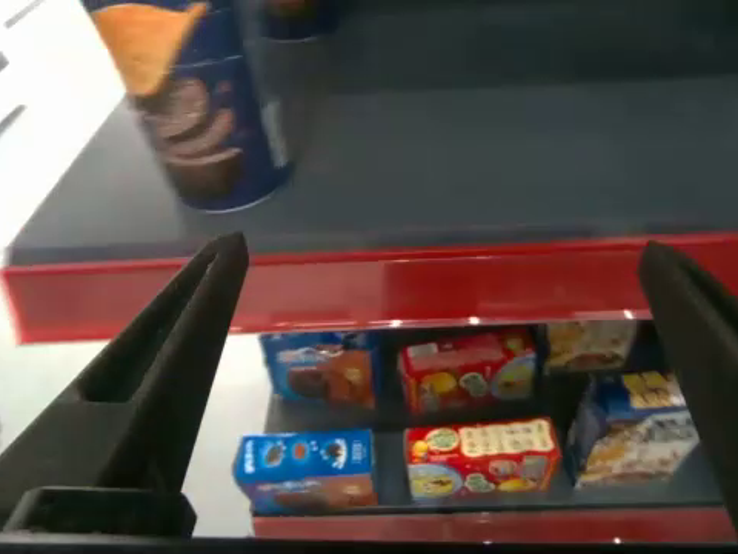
<question>Along the viewing direction, how far away is point (592,133)?</question>
<answer>Looks like 27.4 centimetres.</answer>
<question>Depth of point (601,222) from the viewer?</question>
<answer>Roughly 22.4 centimetres from the viewpoint.</answer>
<question>How far does the camera sit from point (9,473)?</question>
<answer>Approximately 7.0 centimetres.</answer>
<question>Find the depth of point (217,154).</question>
<answer>The depth is 23.3 centimetres.</answer>
<question>What's the camera depth reading for point (339,93)?</question>
<answer>It's 32.8 centimetres away.</answer>
<question>Can you tell how far point (661,48) is from the camera?</question>
<answer>33.3 centimetres.</answer>
<question>Taking 22 centimetres as the threshold, is point (538,468) beyond it from the camera?</question>
<answer>Yes.</answer>
